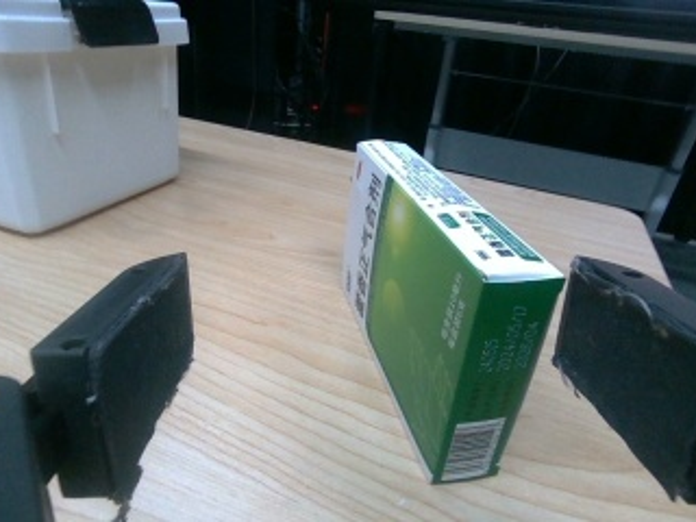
Of the spot at (x=294, y=68) and the spot at (x=442, y=496), the camera is closer to the spot at (x=442, y=496).
The photo places the spot at (x=631, y=72) at a depth of 1541 mm.
The z-distance from the camera to the spot at (x=177, y=140) is 401 mm.
Of the spot at (x=381, y=129) and the spot at (x=27, y=259), the one with the larger depth is the spot at (x=381, y=129).
